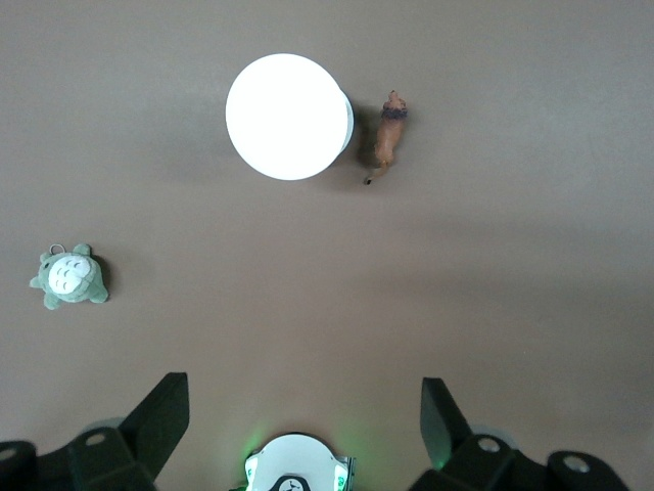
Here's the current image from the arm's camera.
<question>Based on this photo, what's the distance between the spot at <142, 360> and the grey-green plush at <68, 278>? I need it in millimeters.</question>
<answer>191 mm</answer>
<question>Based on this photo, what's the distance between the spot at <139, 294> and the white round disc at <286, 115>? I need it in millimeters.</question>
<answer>452 mm</answer>
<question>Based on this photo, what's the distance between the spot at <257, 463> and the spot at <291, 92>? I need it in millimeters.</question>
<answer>643 mm</answer>
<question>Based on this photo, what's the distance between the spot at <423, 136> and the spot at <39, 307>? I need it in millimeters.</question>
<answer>696 mm</answer>
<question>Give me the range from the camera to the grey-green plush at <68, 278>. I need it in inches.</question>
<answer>23.4 in</answer>
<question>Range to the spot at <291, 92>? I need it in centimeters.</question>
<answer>36.5 cm</answer>
